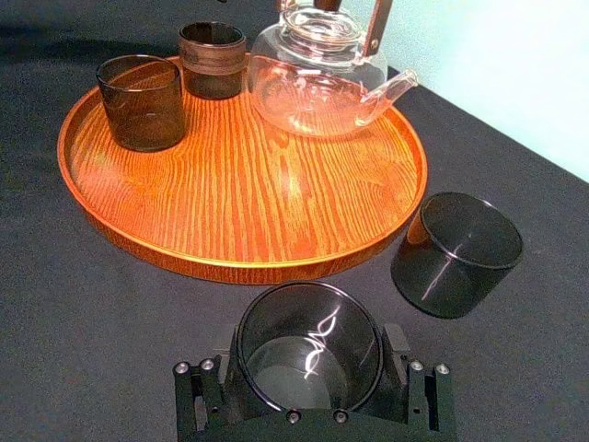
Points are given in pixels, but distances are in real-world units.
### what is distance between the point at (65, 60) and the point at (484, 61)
Approximately 50.3 cm

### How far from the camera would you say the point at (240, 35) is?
Approximately 38.8 cm

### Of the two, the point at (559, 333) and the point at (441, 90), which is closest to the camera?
The point at (559, 333)

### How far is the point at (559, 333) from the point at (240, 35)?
Approximately 39.5 cm

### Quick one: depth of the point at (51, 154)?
Approximately 31.0 cm

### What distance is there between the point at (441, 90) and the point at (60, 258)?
Approximately 48.5 cm

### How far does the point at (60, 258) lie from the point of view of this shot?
Approximately 23.9 cm

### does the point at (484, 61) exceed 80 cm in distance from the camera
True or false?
False

